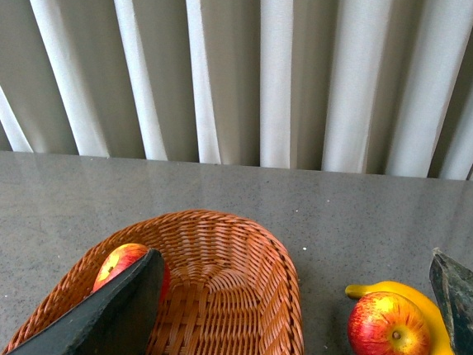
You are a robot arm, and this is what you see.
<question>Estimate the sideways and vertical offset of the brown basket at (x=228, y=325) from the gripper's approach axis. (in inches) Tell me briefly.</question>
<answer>The gripper should go 1.8in left and 8.9in down.</answer>
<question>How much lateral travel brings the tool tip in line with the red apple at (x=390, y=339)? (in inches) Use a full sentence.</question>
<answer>Centering the tool tip on the red apple at (x=390, y=339) calls for a sideways translation of 4.1in right.</answer>
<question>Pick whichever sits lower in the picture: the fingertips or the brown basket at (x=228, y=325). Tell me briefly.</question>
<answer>In the picture, the brown basket at (x=228, y=325) appears lower than the fingertips.</answer>
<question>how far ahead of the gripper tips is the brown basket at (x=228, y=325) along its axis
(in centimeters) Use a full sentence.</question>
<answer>The gripper's remaining advance to be level with the brown basket at (x=228, y=325) is 15.1cm.</answer>
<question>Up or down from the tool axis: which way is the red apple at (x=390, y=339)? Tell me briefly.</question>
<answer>You'd move down.</answer>
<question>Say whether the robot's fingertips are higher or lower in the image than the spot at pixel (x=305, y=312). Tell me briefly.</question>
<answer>The robot's fingertips are higher in the image.</answer>
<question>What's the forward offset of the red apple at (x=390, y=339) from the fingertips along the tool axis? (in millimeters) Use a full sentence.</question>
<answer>Along where the gripper points, the separation between its tips and the red apple at (x=390, y=339) is 108mm.</answer>
